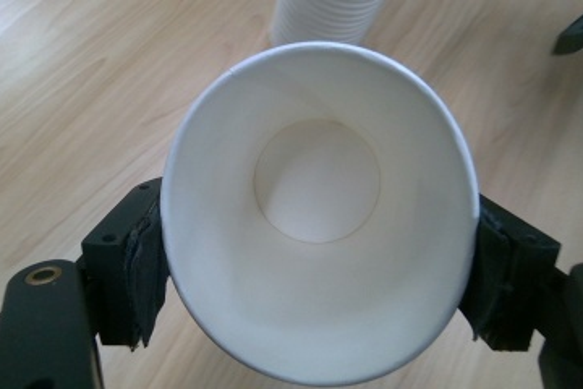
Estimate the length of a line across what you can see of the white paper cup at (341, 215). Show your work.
Actual span ≈ 7.3 cm
Edge pixels: (163, 195), (473, 231)
Apparent span = √((473 - 163)² + (231 - 195)²) = 312 px
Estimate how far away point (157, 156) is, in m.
0.24
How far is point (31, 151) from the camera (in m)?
0.22
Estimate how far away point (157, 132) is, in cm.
24.3
